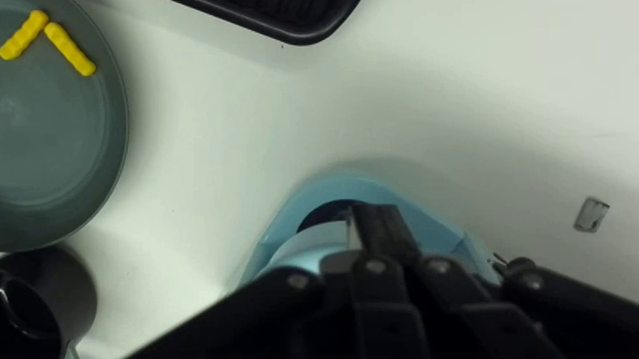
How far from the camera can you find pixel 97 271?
0.522 meters

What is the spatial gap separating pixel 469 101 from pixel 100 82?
31.1 cm

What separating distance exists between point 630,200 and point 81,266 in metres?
0.480

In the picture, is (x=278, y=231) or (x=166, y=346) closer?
(x=166, y=346)

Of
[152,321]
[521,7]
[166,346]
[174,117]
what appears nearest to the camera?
[166,346]

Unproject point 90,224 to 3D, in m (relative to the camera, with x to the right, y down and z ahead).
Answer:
(-0.215, 0.042, 0.510)

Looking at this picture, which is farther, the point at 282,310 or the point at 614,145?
the point at 614,145

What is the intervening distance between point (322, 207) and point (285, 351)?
346mm

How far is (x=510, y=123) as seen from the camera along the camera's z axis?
1.534ft

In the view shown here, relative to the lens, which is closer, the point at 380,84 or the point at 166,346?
the point at 166,346

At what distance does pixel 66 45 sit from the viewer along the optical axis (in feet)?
1.497

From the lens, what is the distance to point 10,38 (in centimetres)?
46.2

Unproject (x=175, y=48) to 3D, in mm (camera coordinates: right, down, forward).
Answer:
(-123, -112, 469)

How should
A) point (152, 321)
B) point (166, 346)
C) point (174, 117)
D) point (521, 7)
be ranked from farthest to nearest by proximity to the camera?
1. point (152, 321)
2. point (174, 117)
3. point (521, 7)
4. point (166, 346)

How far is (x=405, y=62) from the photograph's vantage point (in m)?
0.461

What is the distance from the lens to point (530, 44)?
45.2cm

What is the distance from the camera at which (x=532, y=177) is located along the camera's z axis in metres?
0.477

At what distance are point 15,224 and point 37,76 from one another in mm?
139

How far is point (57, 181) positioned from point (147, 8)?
17.8 cm

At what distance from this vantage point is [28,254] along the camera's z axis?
0.485 meters

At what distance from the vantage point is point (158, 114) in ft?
1.583

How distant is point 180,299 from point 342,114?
23.2cm

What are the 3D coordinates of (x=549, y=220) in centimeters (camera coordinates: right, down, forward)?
(18.9, 3.4, 48.5)
